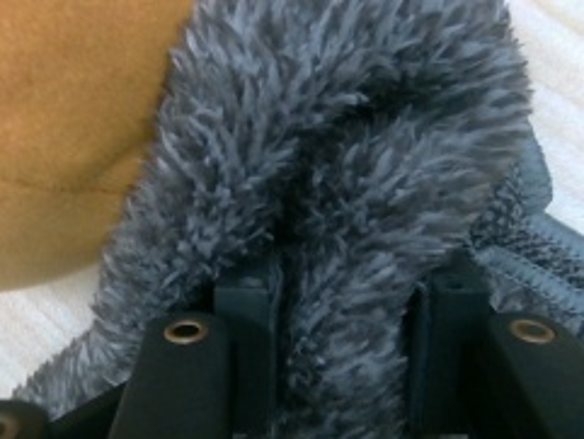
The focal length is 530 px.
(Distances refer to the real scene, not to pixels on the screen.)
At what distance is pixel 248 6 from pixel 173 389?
0.05m

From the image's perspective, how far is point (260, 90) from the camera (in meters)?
0.07

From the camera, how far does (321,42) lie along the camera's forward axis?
7.3 cm

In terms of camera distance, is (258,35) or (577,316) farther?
(577,316)

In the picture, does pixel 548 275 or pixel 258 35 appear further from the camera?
pixel 548 275

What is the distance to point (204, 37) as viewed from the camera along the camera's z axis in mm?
75

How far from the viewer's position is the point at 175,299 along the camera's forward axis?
86mm

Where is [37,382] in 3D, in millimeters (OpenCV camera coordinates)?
(-50, 32, 101)

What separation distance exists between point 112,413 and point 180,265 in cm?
2.4

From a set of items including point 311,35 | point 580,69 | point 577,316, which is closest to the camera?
point 311,35

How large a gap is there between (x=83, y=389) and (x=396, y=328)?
2.21 inches

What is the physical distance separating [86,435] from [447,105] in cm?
6.7

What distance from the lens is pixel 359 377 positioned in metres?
0.08

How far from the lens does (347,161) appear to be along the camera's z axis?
3.07 inches

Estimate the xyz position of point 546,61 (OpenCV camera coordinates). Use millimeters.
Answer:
(63, -39, 131)

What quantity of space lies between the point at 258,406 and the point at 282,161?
3.6 cm

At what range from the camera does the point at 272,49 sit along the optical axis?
7.4cm

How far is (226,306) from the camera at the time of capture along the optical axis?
76 mm

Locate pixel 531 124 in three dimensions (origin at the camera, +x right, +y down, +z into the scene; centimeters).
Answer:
(5.8, -2.3, 12.8)

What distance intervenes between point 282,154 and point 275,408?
3.9cm

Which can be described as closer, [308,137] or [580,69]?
[308,137]

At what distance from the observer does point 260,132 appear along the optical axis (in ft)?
0.25

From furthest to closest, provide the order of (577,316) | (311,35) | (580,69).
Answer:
1. (580,69)
2. (577,316)
3. (311,35)
